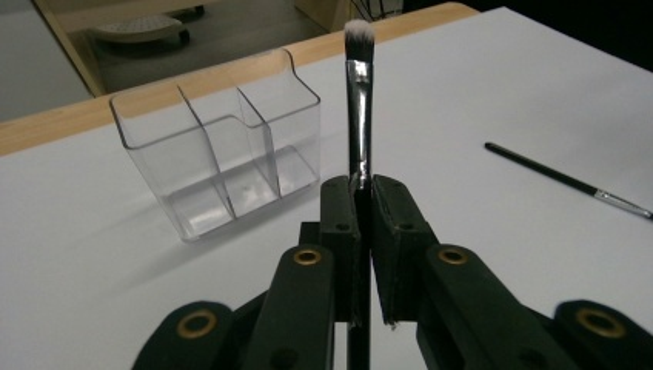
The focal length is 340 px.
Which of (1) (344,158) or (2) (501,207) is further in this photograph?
(1) (344,158)

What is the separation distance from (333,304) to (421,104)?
356mm

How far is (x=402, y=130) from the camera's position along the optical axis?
35.2 cm

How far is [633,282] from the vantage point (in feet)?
0.792

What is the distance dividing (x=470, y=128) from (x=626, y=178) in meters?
0.144

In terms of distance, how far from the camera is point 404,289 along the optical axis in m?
0.079

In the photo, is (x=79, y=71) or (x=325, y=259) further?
(x=79, y=71)

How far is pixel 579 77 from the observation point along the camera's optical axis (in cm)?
42.2

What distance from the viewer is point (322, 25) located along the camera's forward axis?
6.109 feet

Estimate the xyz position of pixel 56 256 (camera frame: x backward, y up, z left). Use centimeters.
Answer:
(-25.2, -5.5, 20.6)

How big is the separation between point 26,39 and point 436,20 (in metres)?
1.255

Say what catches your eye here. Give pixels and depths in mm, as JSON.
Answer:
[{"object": "makeup brush", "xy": [356, 116], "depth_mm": 89}, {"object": "organizer", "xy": [219, 151], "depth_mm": 219}]

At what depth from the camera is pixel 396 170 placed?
314mm

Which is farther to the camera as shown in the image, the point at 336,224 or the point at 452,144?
the point at 452,144

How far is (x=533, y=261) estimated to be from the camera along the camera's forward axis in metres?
0.253

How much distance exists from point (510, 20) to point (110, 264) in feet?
2.054

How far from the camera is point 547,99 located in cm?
39.1

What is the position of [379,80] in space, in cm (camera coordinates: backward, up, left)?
(-41.2, 12.8, -6.5)
